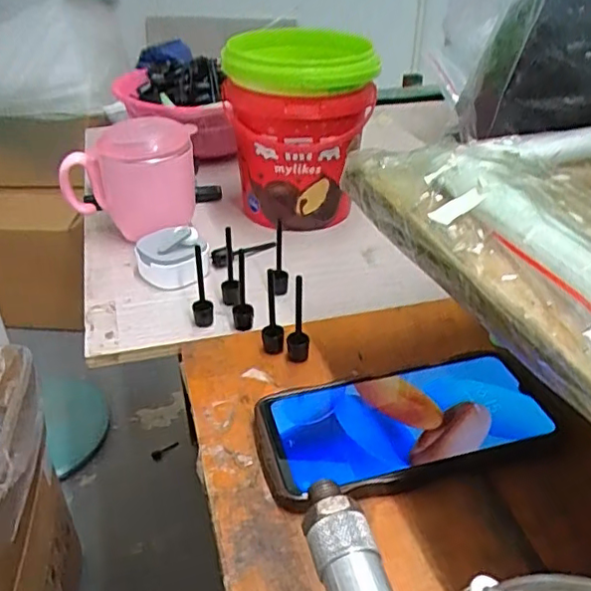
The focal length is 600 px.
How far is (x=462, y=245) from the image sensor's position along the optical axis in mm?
262

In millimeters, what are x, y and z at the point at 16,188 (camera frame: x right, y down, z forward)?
(-711, -272, 1538)

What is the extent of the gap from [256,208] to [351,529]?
0.39 metres

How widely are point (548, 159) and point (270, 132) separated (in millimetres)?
253

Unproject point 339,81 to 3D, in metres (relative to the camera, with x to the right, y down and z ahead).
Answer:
(0.036, -0.173, 0.486)

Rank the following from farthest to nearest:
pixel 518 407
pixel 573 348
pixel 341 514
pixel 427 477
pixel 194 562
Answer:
pixel 194 562 > pixel 518 407 > pixel 427 477 > pixel 341 514 > pixel 573 348

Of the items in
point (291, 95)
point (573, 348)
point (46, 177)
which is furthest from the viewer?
point (46, 177)

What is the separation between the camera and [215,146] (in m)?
0.66

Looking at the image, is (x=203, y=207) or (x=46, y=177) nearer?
(x=203, y=207)

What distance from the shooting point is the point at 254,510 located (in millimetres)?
310

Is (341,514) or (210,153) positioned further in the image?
(210,153)

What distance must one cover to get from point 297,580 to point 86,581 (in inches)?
36.31

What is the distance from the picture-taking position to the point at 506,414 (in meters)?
0.35

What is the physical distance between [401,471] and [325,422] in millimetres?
51

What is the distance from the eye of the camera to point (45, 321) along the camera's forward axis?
188.6 cm

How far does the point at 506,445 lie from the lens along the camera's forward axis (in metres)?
0.33

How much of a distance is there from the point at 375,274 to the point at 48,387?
3.919 feet

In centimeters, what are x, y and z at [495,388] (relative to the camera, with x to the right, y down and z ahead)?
(12.1, 5.6, 36.3)

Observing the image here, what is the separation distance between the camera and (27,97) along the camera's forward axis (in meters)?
1.47

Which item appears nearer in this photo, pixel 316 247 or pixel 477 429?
pixel 477 429

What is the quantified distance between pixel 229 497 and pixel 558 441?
0.595ft

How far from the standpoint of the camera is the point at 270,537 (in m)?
0.30

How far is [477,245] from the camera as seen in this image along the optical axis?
0.853 ft
